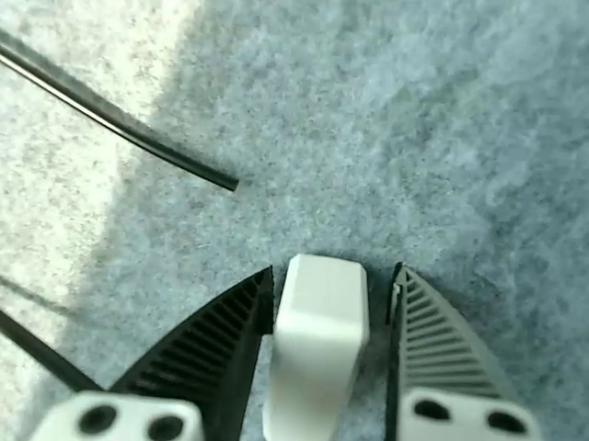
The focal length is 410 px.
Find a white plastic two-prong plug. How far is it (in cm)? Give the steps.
Position in the image: (317, 354)
Edge pixels: (272, 345), (359, 357)
Size in the image = sqrt((359 - 272)**2 + (357 - 345)**2) = 88 px
Actual size ~ 2.3 cm
Distance from the camera = focal length * actual size / size in the image = 410 * 2.3 / 88 = 10.7 cm
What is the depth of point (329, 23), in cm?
11.0
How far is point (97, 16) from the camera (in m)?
0.115
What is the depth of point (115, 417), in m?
0.074
